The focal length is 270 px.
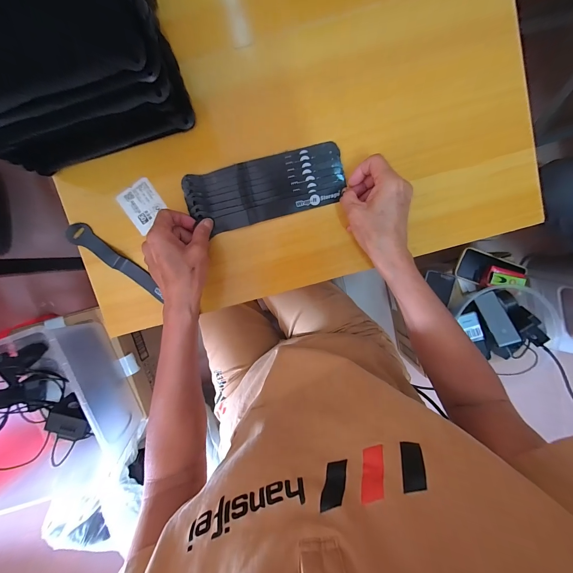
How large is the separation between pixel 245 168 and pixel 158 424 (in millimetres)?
308

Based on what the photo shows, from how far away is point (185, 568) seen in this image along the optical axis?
0.181 m

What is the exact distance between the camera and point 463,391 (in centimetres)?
29.4

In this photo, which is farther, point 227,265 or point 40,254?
point 40,254

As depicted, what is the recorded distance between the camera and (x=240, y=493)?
20.8cm

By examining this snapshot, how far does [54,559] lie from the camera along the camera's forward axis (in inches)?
54.50

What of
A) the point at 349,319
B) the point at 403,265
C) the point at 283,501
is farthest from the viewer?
the point at 349,319

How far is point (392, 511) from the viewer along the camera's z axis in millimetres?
166

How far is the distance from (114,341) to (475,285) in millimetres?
882

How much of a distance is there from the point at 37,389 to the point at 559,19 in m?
1.715

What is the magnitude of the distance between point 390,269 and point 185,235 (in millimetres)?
246

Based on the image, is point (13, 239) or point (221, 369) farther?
point (13, 239)

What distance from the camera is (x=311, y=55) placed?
33.8cm

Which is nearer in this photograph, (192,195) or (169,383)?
(169,383)

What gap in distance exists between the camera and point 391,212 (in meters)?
0.276

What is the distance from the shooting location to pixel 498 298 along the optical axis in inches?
24.58

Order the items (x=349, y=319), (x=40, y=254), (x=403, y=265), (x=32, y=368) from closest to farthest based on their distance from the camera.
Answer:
(x=403, y=265), (x=349, y=319), (x=32, y=368), (x=40, y=254)

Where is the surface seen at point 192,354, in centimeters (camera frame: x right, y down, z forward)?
(-10.6, 7.7, 30.1)

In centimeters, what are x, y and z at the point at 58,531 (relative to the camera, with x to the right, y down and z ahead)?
(-57.9, 62.2, 67.5)

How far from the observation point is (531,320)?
594mm

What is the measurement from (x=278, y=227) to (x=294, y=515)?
0.934 feet

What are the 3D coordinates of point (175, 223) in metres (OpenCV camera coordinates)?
(-0.134, -0.076, 0.320)

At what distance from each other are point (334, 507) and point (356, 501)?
0.015 metres
